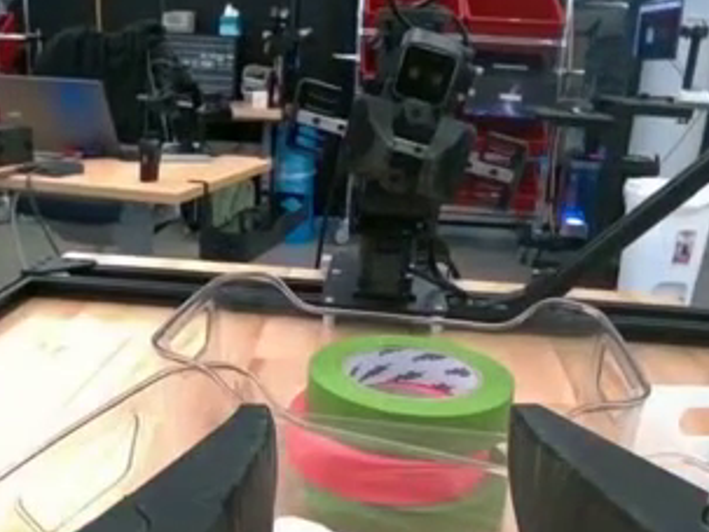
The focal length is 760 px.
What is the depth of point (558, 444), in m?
0.089
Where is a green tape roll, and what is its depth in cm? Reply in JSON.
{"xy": [455, 423], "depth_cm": 39.6}
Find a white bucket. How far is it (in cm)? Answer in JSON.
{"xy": [663, 258], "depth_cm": 374.8}
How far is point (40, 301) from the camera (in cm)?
76.8
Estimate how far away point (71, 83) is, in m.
2.141
